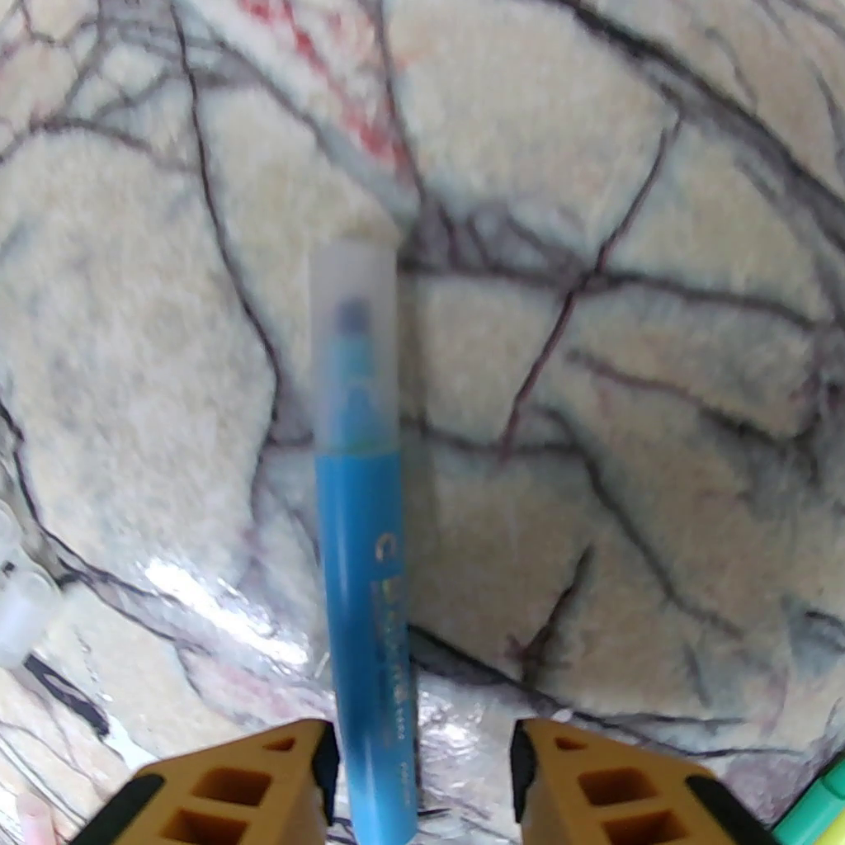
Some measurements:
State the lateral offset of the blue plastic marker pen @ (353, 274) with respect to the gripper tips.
Left by 1.5 cm

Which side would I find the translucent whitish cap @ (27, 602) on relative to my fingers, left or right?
Left

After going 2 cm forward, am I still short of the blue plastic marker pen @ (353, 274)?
Yep

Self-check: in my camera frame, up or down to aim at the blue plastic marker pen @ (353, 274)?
Up

